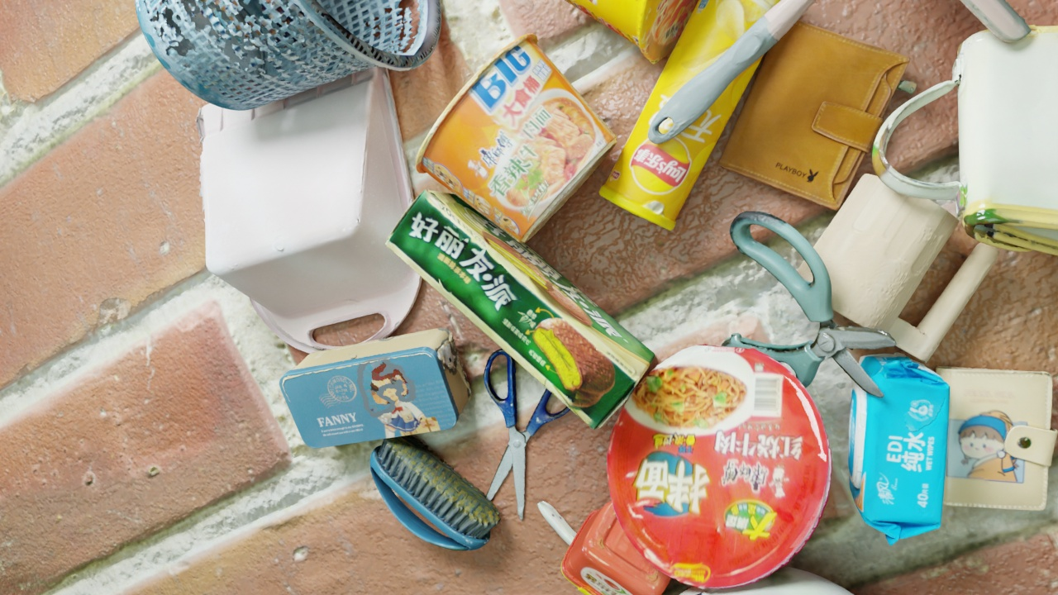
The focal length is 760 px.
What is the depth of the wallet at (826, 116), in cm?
62.3
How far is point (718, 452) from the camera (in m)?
0.593
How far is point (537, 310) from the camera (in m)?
0.633
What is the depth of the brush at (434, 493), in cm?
74.3
